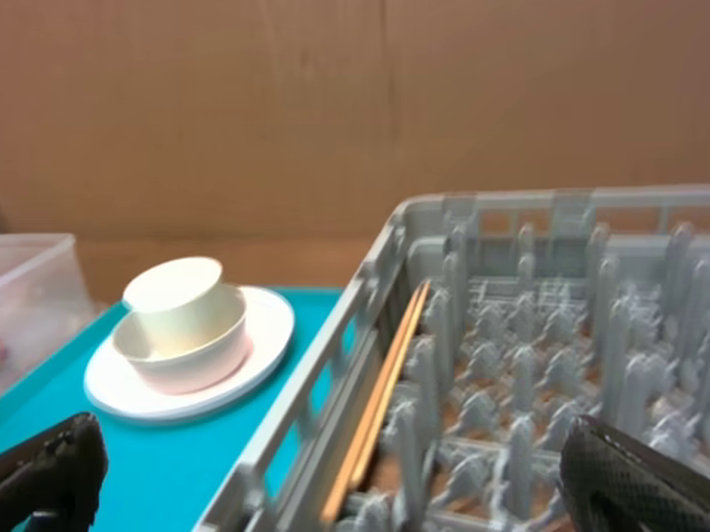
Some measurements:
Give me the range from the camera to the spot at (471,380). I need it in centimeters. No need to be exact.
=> Roughly 36 cm from the viewpoint.
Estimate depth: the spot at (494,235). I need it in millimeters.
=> Around 450 mm.
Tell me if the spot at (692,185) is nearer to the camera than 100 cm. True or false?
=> true
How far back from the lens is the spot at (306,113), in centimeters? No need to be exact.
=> I'd estimate 60 cm.
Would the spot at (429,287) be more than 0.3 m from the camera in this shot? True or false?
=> true
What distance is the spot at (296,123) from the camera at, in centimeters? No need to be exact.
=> The depth is 61 cm.
